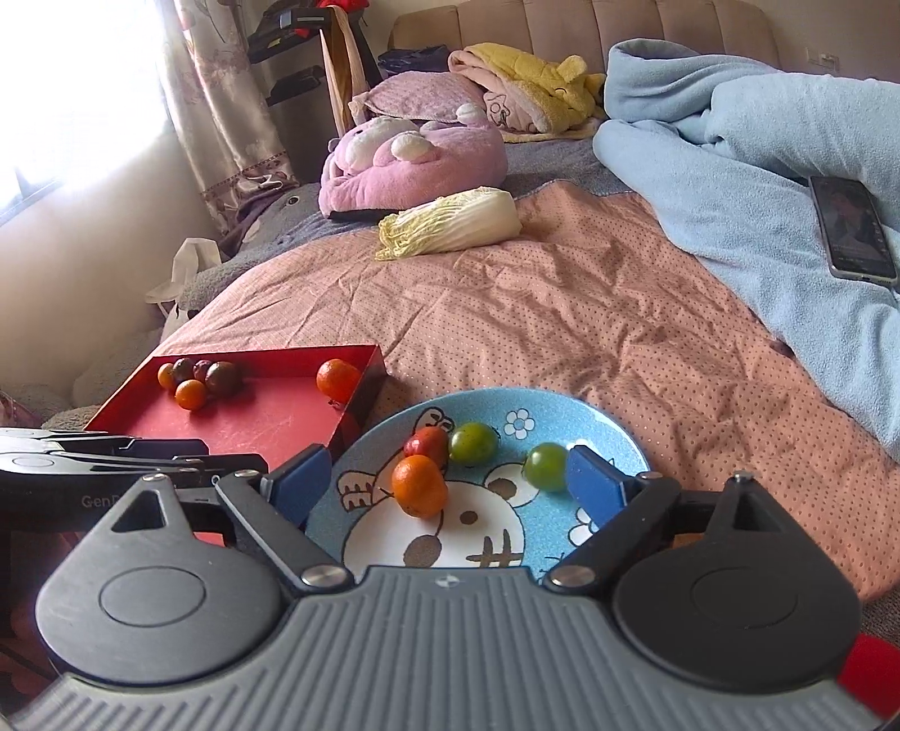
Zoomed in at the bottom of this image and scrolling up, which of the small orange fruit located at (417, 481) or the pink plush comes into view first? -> the small orange fruit
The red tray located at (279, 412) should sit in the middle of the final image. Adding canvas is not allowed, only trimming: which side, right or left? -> right
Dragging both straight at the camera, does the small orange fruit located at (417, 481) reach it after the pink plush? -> no
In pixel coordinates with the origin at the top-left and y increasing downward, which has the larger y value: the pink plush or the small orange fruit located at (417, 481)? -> the small orange fruit
